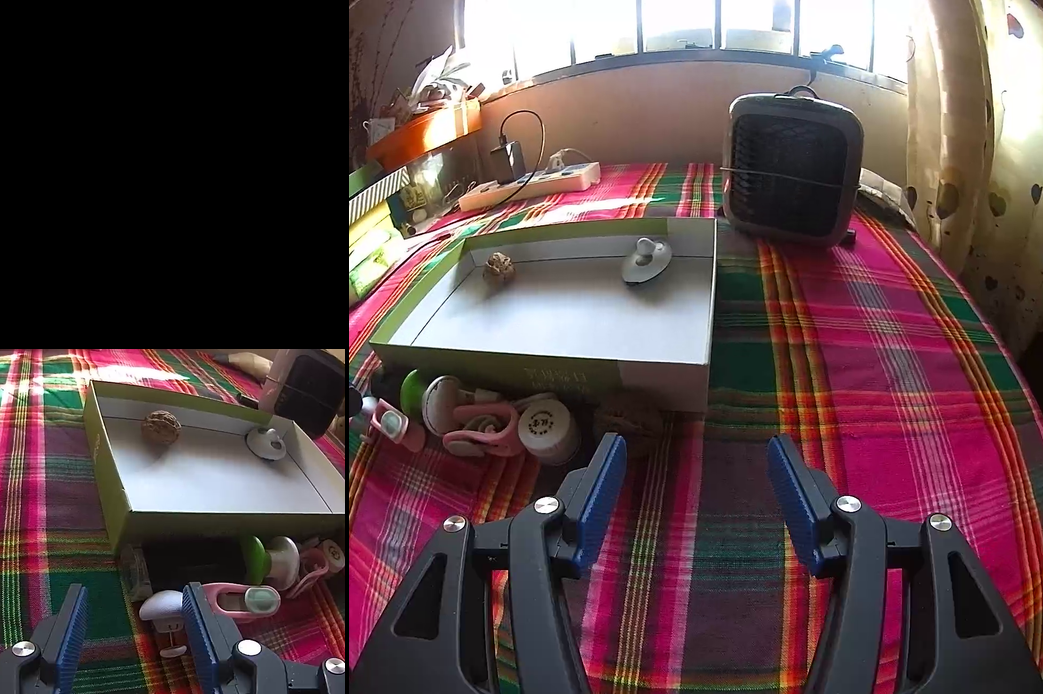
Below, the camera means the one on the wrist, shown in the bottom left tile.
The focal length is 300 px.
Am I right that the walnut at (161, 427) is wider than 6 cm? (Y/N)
N
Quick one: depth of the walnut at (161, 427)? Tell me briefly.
I'd estimate 22.4 cm.
